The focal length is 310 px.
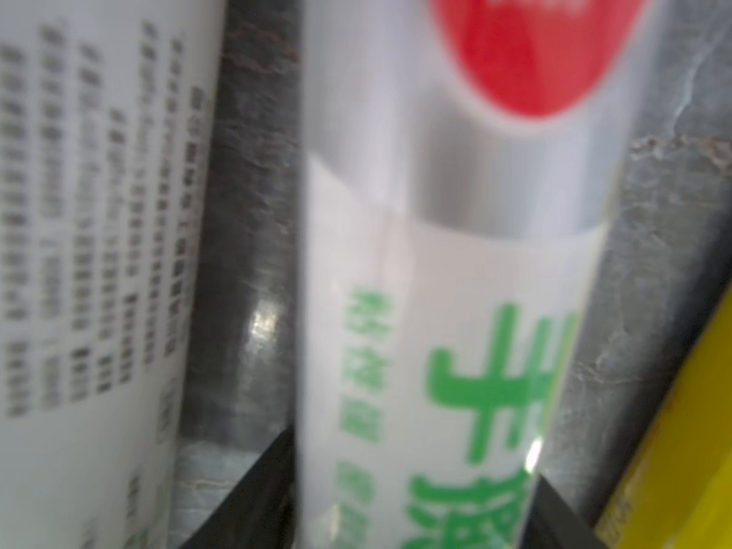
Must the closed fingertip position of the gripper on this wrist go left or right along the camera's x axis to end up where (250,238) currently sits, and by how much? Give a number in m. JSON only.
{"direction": "left", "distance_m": 0.035}

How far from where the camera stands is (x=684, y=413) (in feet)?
0.261

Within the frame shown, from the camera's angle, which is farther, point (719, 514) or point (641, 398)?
point (641, 398)

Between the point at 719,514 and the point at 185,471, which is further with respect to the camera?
the point at 185,471

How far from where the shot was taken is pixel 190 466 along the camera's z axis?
10.1cm

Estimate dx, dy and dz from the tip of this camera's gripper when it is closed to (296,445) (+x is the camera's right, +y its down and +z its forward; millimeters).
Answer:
(-25, -6, -10)

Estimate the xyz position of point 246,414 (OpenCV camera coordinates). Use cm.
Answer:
(-3.5, 3.9, 9.6)

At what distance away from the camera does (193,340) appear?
0.089m

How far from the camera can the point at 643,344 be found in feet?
0.296

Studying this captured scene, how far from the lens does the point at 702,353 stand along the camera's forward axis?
7.9 centimetres

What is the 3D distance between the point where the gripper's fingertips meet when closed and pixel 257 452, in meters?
0.040

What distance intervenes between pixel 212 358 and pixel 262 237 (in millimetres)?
37

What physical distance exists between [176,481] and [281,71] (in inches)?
4.62

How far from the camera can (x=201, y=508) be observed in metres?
0.106

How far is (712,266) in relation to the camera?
8.3 centimetres

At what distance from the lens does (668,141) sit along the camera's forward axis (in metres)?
0.073

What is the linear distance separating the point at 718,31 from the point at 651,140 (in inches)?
0.98

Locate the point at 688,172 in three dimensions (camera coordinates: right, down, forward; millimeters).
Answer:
(85, -25, 75)

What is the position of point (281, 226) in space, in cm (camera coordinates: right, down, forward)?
(-2.1, -1.2, 8.0)

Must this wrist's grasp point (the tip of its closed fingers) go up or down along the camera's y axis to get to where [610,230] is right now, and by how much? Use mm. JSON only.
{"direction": "up", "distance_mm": 60}

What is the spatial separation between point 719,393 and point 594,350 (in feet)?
0.089

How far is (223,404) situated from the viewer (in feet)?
0.311

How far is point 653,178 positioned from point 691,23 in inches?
1.29

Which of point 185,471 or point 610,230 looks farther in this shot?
point 185,471
